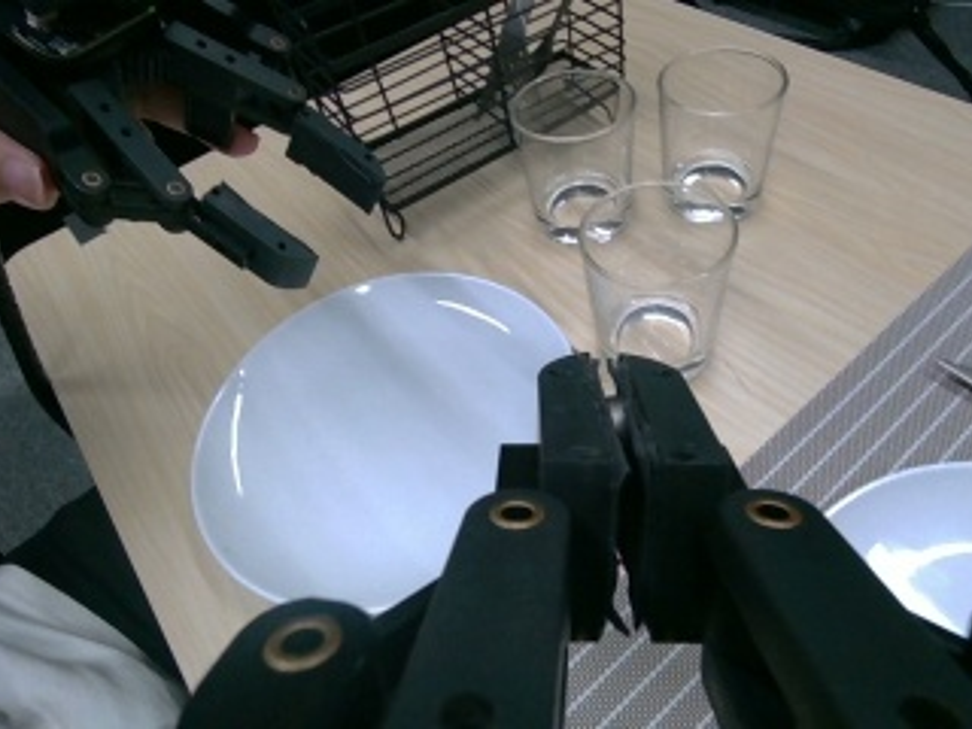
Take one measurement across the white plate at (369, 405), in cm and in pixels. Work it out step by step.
Real size ≈ 20.0 cm
Edges: (249, 587), (478, 280)
Size in the image = √((478 − 249)² + (587 − 280)²) = 383 px
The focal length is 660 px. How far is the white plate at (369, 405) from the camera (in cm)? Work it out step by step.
Depth = focal length × real size ÷ size in the image = 660 × 20.0 ÷ 383 = 34.5 cm
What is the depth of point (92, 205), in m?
0.200
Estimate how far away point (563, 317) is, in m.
0.395
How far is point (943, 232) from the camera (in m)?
0.401
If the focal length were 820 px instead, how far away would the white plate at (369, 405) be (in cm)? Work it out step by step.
Depth = focal length × real size ÷ size in the image = 820 × 20.0 ÷ 383 = 42.8 cm
